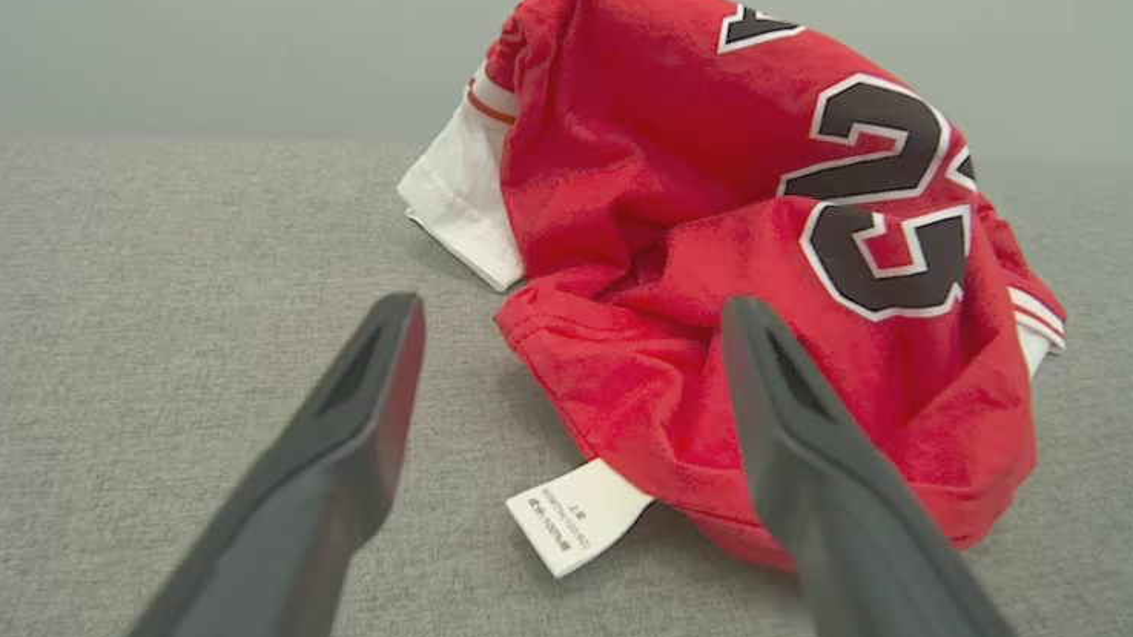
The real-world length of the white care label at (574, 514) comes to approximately 3.1 cm.
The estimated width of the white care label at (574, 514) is 2.2 cm.
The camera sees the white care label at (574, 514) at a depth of 19.5 cm.
